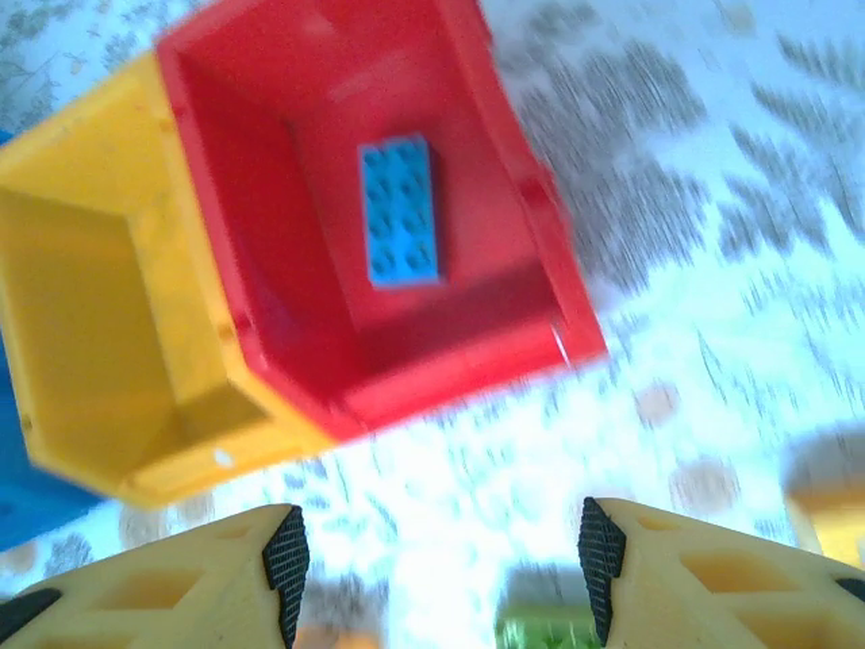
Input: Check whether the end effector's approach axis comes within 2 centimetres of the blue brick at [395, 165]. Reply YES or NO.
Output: NO
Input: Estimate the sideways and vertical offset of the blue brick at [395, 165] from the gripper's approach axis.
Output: 1.8 centimetres left; 3.6 centimetres up
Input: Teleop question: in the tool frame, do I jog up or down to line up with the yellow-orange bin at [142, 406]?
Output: down
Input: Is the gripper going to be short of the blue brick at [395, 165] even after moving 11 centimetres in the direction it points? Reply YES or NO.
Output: YES
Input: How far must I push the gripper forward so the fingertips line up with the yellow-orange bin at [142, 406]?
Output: approximately 16.4 centimetres
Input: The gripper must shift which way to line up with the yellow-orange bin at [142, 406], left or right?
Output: left
